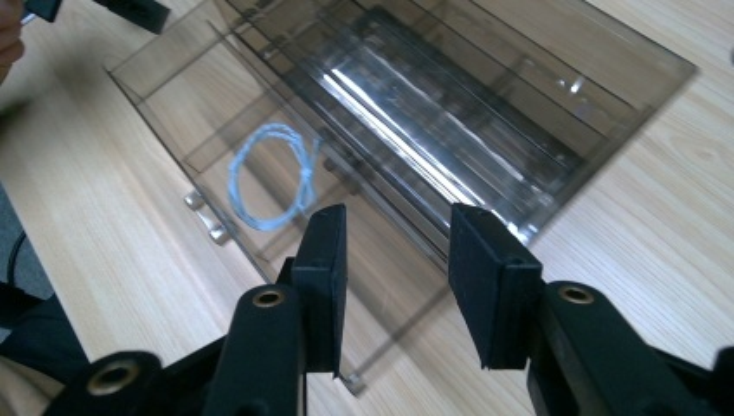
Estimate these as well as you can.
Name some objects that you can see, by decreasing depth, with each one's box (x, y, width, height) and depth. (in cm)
- black plastic part: [291, 205, 55, 173], 8.7 cm
- black plastic part: [203, 284, 102, 132], 6.4 cm
- black plastic part: [531, 281, 182, 135], 6.3 cm

